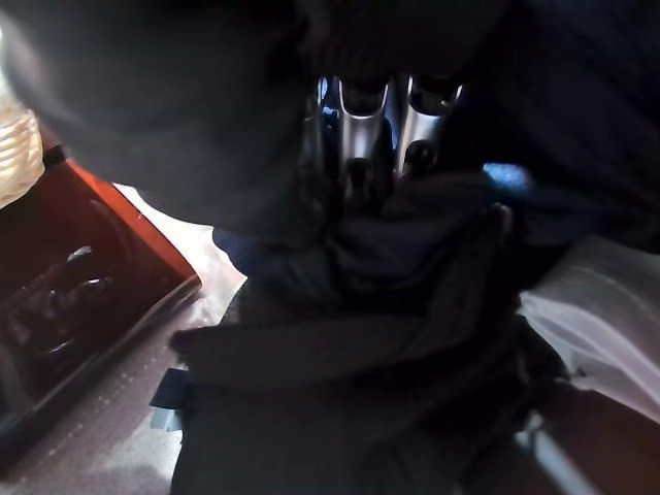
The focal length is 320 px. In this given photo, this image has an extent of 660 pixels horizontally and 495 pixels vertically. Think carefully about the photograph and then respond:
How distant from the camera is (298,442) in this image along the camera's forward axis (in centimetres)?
10.8

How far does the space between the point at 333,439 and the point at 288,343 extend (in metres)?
0.03

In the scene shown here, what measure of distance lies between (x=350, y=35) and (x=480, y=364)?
0.10 meters

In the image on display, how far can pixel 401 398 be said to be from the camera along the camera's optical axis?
0.11 m

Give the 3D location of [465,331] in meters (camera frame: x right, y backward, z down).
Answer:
(0.049, -0.106, 0.022)

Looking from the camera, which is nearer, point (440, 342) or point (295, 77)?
point (295, 77)

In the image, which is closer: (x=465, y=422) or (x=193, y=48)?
(x=193, y=48)

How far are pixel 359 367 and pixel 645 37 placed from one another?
0.376 ft

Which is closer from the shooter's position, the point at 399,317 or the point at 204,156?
the point at 204,156

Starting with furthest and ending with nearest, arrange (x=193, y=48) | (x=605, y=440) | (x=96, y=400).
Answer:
(x=96, y=400)
(x=605, y=440)
(x=193, y=48)

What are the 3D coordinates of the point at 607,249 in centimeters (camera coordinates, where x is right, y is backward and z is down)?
(8.6, -9.5, -0.4)

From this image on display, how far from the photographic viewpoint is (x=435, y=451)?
10.9 cm

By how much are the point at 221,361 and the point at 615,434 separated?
0.13 m

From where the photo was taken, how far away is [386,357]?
0.349 feet

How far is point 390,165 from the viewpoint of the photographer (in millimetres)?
98

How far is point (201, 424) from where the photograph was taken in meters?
0.11

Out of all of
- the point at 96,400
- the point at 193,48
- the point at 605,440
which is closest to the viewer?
the point at 193,48

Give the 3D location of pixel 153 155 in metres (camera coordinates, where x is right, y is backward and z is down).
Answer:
(-0.033, -0.067, -0.022)

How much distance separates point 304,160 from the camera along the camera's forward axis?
0.09 m

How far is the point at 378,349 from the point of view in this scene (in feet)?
0.35

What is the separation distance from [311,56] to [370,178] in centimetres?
4.2

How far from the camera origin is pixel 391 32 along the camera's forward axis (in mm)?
62

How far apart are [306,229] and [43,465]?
499mm
